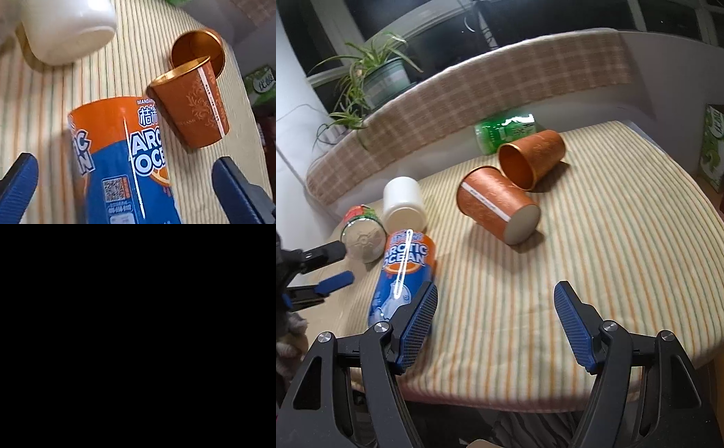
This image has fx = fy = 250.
> Need depth of the surface at (59, 100) from the camera. I need it in centimetres. Digits only.
19.3
> What's the camera's distance to the Arctic Ocean cup at (128, 184), in centimetres? Digits only.
14.3
> depth check: the surface at (136, 71) beyond the surface at (230, 152)?
No.
> Depth-wise, which is further back, the surface at (219, 215) or the surface at (210, 97)?
surface at (219, 215)
